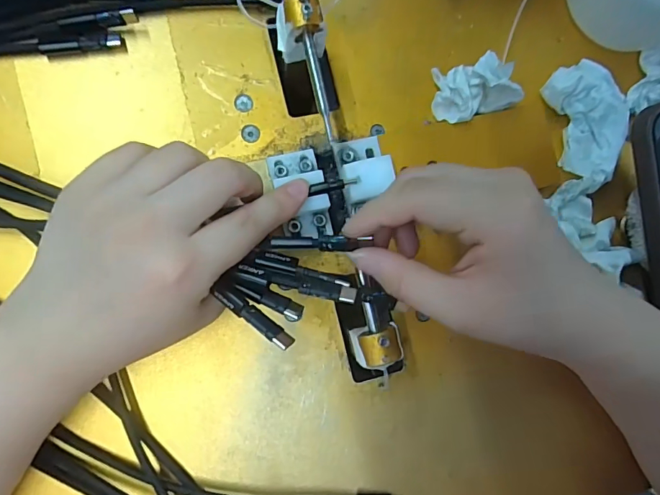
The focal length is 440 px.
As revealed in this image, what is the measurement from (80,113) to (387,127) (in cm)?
16.8

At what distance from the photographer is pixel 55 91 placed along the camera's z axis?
24.4 cm

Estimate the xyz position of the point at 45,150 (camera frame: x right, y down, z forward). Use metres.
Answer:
(-0.149, -0.051, 0.241)

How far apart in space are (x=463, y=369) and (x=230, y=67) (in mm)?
217

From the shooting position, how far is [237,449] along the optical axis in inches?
9.40

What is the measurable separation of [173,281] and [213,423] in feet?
0.338

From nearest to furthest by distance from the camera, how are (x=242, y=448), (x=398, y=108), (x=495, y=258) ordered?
1. (x=495, y=258)
2. (x=242, y=448)
3. (x=398, y=108)

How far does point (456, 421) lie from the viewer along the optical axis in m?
0.253

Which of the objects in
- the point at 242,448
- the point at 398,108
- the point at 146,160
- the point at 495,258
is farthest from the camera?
the point at 398,108

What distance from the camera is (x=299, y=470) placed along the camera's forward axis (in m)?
0.242

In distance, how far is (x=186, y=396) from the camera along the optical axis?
9.39 inches

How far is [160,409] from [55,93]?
0.577 ft

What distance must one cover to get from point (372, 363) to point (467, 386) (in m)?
0.078

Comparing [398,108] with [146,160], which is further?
[398,108]

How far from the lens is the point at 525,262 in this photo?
6.33 inches

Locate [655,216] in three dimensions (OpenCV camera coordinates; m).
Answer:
(0.181, -0.017, 0.237)

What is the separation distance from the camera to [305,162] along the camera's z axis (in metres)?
0.240

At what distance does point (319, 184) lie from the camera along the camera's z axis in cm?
22.4

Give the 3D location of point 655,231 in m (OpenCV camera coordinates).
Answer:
(0.184, -0.009, 0.240)

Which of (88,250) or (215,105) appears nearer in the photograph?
(88,250)

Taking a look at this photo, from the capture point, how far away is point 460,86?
0.825 ft

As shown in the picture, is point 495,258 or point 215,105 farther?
point 215,105

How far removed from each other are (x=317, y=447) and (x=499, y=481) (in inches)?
4.27
